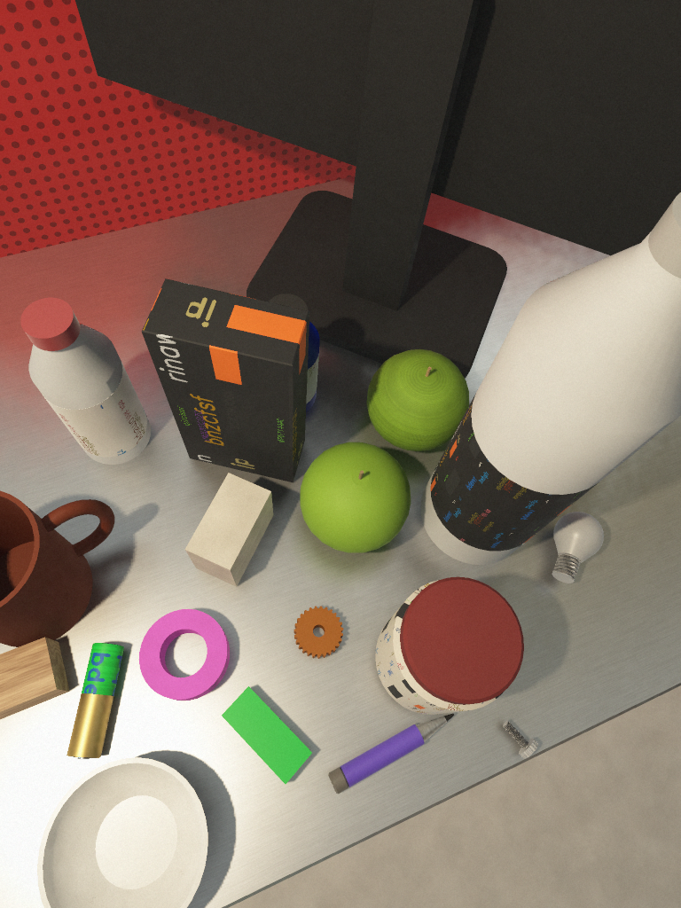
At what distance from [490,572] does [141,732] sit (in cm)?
27.8

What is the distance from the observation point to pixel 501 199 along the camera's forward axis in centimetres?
44.8

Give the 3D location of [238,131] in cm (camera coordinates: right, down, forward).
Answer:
(-11.2, -35.4, 66.2)

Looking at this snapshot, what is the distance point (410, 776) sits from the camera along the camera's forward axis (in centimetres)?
40.9

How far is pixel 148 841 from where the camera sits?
0.38 m

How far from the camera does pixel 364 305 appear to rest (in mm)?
560

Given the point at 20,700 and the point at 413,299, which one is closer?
the point at 20,700

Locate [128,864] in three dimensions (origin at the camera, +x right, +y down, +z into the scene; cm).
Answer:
(-13.2, 25.4, 37.4)

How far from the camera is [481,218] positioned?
0.63m

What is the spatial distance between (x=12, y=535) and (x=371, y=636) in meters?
0.27

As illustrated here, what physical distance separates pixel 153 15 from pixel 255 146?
261mm

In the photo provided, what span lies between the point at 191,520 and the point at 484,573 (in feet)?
0.77

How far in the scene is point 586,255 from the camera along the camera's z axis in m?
0.62

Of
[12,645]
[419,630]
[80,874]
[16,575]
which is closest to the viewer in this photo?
[419,630]

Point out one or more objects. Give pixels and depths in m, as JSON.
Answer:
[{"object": "mug", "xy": [50, 570], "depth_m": 0.369}, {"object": "bolt", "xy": [520, 739], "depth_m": 0.414}]

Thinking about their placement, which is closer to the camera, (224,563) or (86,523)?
(224,563)

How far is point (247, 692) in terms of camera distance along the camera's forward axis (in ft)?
1.35

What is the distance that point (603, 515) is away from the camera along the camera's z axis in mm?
499
